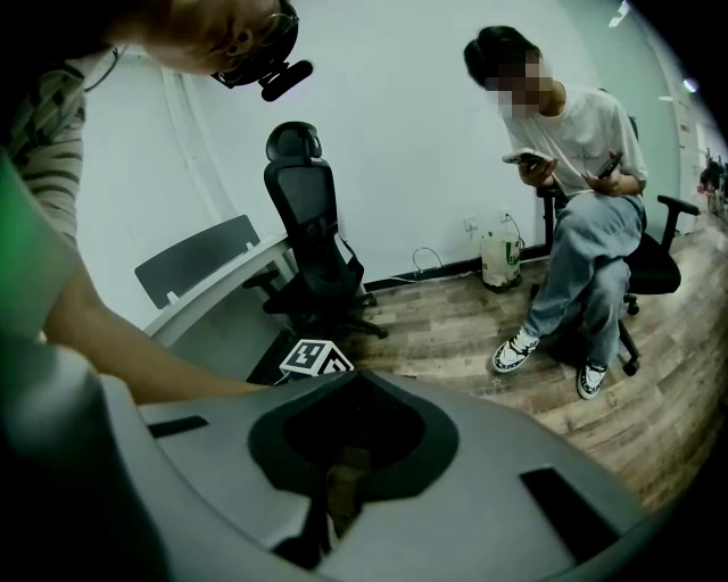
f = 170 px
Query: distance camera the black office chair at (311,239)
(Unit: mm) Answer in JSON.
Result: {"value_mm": 752}
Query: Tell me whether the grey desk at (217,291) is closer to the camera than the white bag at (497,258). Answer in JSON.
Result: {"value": true}
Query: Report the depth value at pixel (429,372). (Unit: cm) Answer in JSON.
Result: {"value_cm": 72.6}
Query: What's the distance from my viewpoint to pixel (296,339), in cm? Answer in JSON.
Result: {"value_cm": 129.9}
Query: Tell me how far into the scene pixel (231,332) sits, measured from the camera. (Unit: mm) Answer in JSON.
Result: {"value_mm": 946}
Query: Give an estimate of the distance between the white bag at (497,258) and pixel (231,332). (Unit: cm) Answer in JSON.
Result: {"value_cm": 169.4}
